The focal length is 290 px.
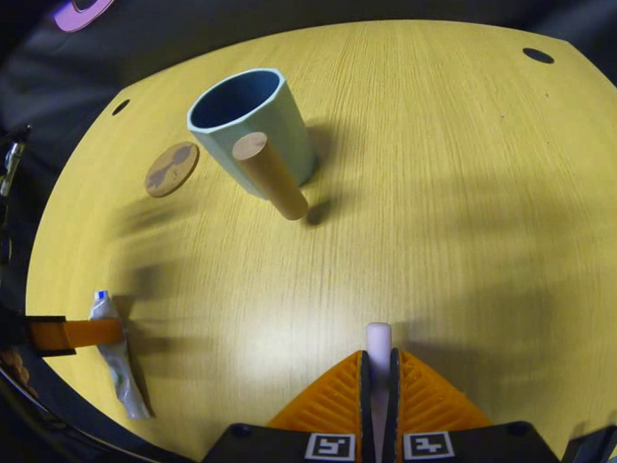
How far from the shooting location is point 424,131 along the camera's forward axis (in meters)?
0.232

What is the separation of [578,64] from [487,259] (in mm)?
426

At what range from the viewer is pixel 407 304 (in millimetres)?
178

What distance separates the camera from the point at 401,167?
22.2 cm

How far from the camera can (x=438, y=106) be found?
0.240 metres

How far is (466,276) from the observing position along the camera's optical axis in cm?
17.1

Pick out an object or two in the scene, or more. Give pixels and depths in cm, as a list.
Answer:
- toothbrush (377, 338): 12.5 cm
- desktop (486, 203): 18.5 cm

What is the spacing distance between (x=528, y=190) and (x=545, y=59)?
11.86 inches

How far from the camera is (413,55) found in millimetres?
294

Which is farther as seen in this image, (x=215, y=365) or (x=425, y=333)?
(x=215, y=365)

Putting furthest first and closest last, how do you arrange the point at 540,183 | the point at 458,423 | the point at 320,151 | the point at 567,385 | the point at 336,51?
the point at 336,51, the point at 320,151, the point at 540,183, the point at 567,385, the point at 458,423

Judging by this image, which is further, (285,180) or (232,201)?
(232,201)

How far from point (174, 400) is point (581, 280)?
1.195 feet

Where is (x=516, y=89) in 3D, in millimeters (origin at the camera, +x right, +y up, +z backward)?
(220, 190, -219)

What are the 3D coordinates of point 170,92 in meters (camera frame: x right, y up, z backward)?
(-0.282, 0.289, -0.432)

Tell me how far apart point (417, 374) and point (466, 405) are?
3.0 cm

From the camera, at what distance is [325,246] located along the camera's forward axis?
0.704 ft

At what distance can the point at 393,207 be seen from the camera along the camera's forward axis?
21.0 centimetres
